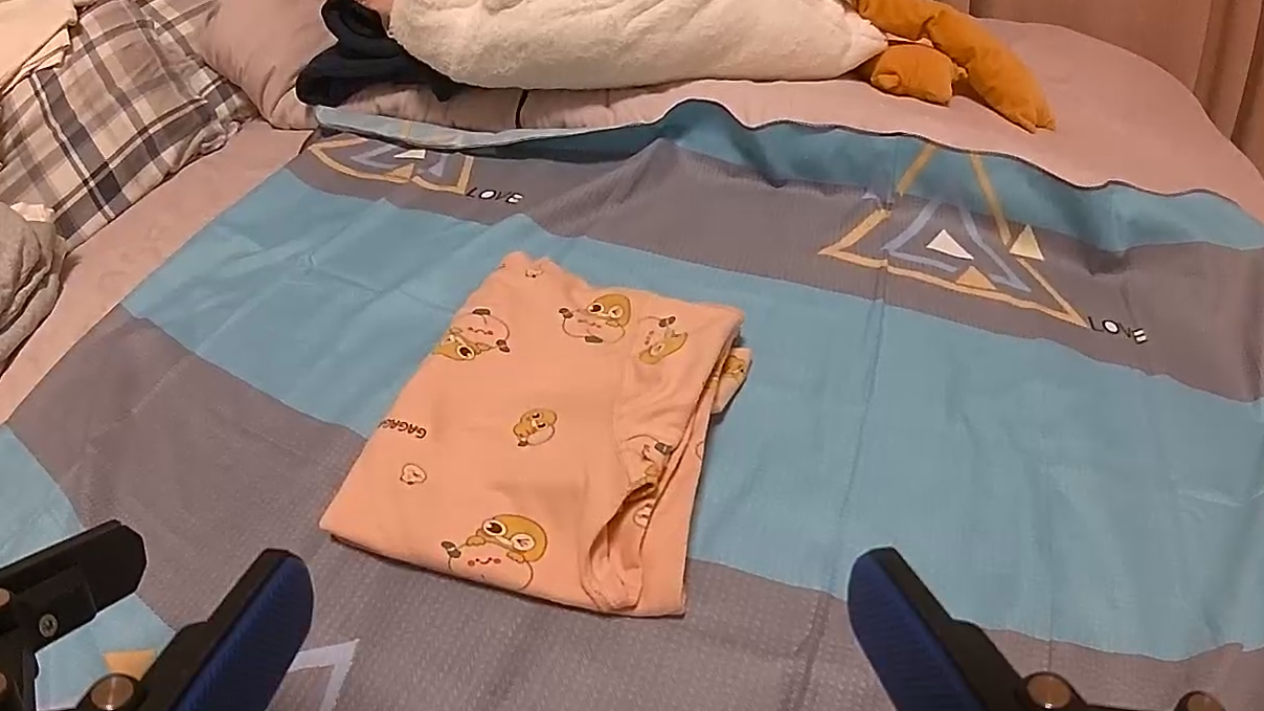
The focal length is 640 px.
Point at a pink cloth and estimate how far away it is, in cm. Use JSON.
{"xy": [535, 460], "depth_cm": 31.8}
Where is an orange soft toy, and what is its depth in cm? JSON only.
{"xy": [942, 48], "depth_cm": 61.2}
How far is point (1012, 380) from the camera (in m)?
0.37
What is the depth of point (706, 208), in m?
0.56
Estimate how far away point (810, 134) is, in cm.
53.6
